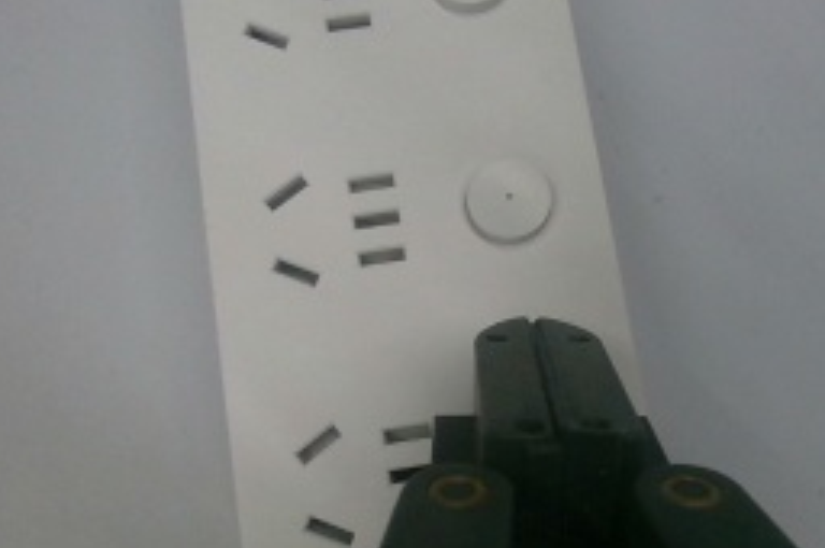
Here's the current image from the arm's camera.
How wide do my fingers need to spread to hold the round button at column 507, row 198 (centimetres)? 1.4 cm
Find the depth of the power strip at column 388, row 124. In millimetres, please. 116 mm
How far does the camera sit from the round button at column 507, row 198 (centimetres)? 11.4 cm
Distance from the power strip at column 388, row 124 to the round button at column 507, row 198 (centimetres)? 2.3 cm
